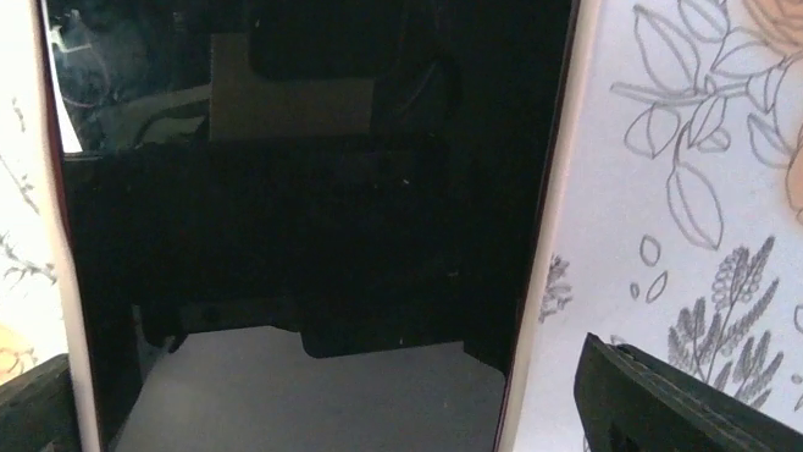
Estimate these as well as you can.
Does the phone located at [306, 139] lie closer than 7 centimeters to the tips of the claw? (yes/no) yes
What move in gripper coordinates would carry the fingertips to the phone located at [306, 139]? 0.7 centimeters left, 4.3 centimeters up and 0.8 centimeters forward
